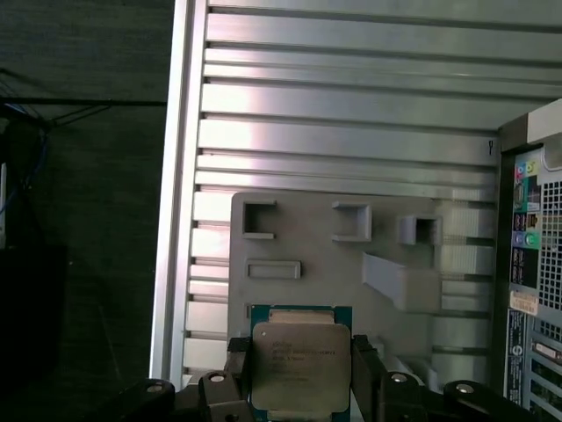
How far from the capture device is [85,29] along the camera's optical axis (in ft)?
4.165

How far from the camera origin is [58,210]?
1.236 metres

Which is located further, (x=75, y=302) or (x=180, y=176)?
(x=75, y=302)

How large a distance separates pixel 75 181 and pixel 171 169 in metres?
1.058

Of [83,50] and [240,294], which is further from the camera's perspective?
[83,50]

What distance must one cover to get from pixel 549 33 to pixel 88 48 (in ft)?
4.581

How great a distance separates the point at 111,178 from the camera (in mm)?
1237

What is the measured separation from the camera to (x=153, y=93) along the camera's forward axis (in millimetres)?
1250

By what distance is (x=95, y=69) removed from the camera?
1.261 metres

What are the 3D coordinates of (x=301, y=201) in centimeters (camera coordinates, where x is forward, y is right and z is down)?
(37.3, 2.4, -1.4)

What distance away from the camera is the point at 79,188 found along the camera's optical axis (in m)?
1.239

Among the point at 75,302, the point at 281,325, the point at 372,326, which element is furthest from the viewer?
the point at 75,302

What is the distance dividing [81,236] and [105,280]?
0.177m

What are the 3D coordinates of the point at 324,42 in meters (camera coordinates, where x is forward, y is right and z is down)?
(0.384, 0.050, -0.190)

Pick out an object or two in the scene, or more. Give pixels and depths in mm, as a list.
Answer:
- grey holder (324, 265): 371 mm
- cpu (297, 364): 150 mm
- slatted metal table (351, 115): 382 mm

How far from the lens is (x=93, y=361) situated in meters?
1.217

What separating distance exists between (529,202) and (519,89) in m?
0.136

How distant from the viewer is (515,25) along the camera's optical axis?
1.252ft
